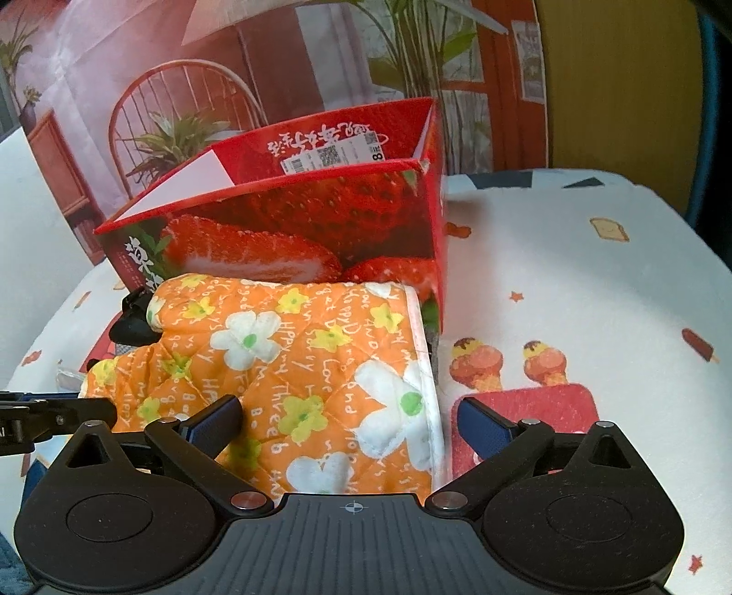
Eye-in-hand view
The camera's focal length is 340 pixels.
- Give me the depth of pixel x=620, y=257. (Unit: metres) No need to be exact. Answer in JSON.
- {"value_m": 0.25}
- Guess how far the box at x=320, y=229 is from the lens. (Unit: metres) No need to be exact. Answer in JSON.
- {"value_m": 0.19}
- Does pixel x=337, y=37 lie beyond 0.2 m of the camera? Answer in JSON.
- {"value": true}
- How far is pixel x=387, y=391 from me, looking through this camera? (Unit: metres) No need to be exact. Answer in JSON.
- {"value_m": 0.14}
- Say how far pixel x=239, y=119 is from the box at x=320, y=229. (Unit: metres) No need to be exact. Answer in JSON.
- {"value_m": 0.51}
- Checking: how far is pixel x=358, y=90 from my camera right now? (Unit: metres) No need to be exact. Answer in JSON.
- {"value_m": 0.48}
